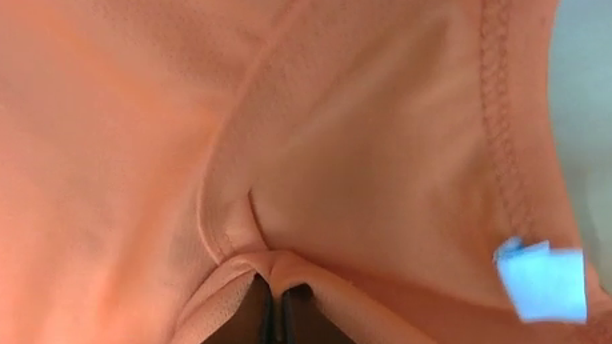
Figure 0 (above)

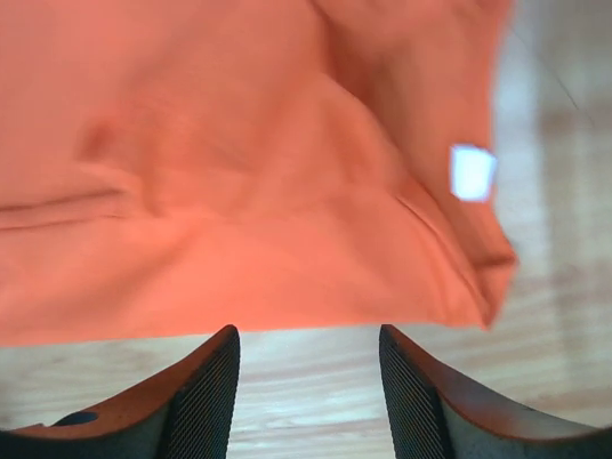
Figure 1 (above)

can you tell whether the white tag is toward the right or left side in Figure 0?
right
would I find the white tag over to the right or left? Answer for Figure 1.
right
